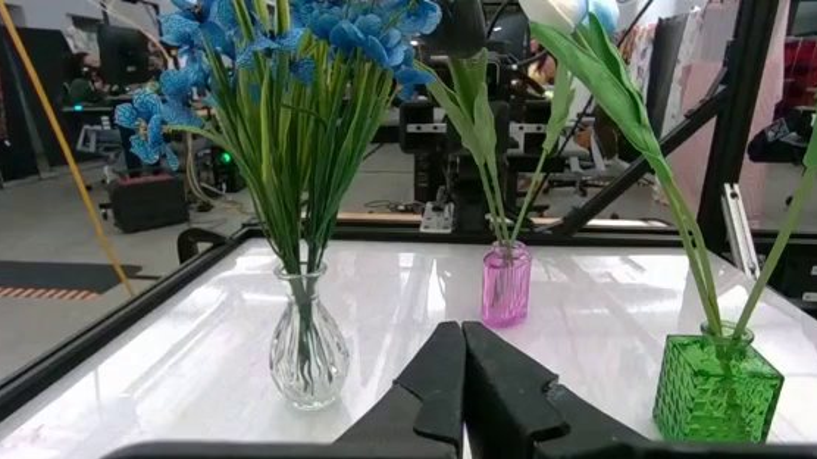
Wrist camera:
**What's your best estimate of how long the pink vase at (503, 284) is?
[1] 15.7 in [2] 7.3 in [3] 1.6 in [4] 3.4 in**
4

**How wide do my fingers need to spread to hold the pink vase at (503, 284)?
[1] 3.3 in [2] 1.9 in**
2

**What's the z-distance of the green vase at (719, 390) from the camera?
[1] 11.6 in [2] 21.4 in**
1

